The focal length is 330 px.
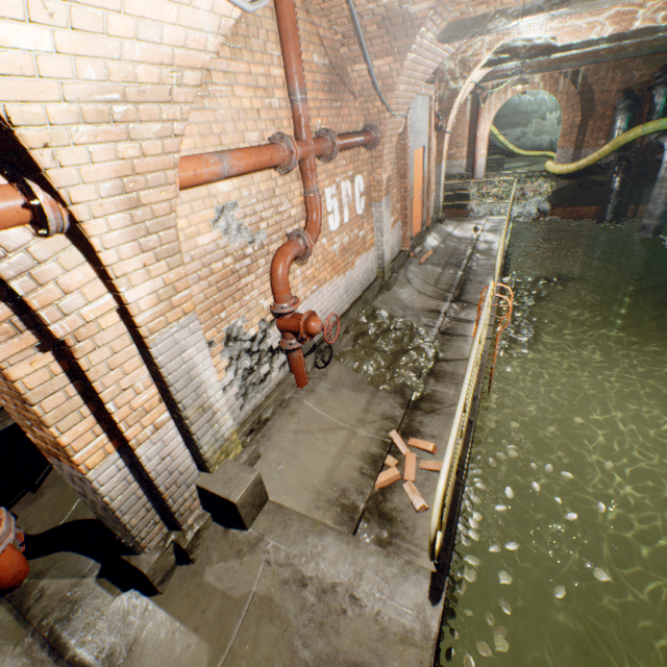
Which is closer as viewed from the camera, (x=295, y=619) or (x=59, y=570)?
(x=295, y=619)

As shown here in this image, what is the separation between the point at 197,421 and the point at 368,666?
2216 mm

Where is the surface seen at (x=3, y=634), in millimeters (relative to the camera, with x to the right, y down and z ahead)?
(-3027, 2759, 3061)

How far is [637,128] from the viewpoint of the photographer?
481 inches

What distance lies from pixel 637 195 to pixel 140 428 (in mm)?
19135

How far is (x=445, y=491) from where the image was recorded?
254 centimetres

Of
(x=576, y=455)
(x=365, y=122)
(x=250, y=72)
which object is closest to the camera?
(x=250, y=72)

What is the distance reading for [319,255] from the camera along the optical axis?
4.77 m

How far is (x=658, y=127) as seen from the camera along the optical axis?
1189cm

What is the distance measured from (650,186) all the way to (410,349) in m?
15.7

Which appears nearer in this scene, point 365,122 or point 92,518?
point 92,518

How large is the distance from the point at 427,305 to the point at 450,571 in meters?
4.47

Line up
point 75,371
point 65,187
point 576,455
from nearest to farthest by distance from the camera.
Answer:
point 65,187
point 75,371
point 576,455

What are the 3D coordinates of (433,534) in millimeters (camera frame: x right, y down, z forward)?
(638, 1287, 2139)

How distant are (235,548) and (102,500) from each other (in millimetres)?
1207

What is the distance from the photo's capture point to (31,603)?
10.3 ft

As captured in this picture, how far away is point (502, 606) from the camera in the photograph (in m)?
3.60

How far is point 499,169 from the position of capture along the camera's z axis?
2089 centimetres

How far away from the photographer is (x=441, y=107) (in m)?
9.14

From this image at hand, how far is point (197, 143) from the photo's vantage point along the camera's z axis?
9.04ft

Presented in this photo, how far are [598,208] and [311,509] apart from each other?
16878 millimetres

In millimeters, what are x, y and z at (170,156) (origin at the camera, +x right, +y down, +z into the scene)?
(-1054, -1141, 2154)

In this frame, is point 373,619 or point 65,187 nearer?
point 65,187
